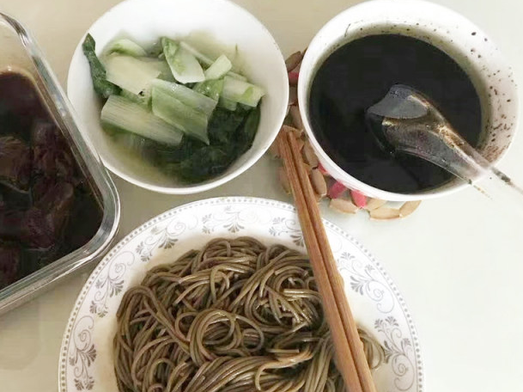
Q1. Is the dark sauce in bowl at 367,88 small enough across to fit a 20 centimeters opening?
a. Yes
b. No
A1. a. Yes

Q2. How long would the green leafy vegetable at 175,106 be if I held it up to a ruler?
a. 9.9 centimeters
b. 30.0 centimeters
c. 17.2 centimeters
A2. a. 9.9 centimeters

